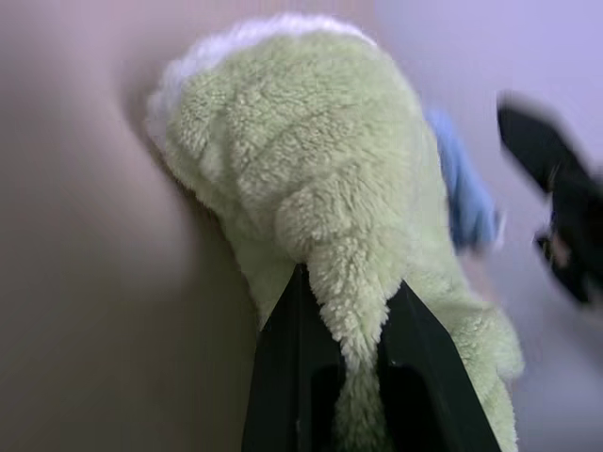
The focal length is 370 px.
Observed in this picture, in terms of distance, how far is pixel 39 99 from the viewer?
9.1 centimetres

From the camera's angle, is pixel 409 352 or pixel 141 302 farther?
pixel 141 302

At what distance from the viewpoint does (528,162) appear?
0.182 m

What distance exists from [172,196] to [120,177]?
0.048 ft

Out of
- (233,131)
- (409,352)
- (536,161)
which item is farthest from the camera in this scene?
(536,161)

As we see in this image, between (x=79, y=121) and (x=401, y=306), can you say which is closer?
(x=401, y=306)

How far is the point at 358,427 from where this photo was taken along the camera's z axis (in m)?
0.064

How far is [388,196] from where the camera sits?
0.243 feet

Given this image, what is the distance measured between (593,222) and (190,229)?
6.94 inches

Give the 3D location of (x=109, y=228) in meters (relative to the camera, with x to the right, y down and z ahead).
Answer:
(-0.047, 0.000, 0.090)

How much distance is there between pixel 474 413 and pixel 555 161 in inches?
6.47

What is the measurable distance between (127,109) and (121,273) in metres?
0.047

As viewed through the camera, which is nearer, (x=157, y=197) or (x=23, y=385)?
(x=23, y=385)

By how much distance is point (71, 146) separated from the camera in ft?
0.299

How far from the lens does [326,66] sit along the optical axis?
84 mm

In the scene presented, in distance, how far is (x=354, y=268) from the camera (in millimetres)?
66

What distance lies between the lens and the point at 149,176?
0.329ft

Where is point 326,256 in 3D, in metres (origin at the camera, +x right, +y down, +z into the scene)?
(0.005, 0.005, 0.069)

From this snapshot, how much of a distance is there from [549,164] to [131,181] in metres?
0.184

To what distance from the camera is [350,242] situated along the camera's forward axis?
68mm

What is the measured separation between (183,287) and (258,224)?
0.090ft

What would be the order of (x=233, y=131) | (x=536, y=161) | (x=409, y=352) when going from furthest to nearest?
(x=536, y=161) → (x=233, y=131) → (x=409, y=352)

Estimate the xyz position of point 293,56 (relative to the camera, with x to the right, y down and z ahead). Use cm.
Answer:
(-0.2, -4.0, 8.7)
